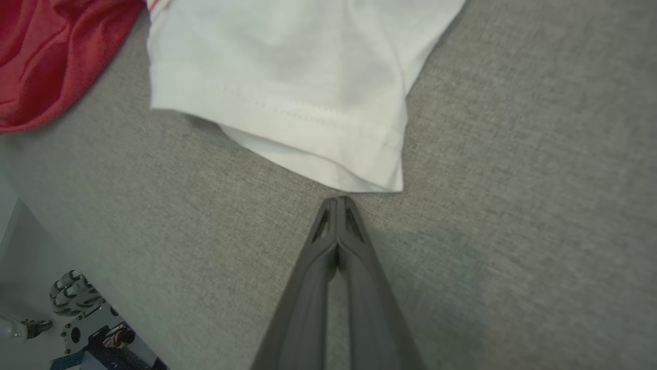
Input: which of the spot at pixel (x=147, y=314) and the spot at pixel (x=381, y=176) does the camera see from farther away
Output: the spot at pixel (x=147, y=314)
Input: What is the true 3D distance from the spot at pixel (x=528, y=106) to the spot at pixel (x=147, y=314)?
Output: 18.7 cm
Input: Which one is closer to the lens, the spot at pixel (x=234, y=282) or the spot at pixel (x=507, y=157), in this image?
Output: the spot at pixel (x=507, y=157)
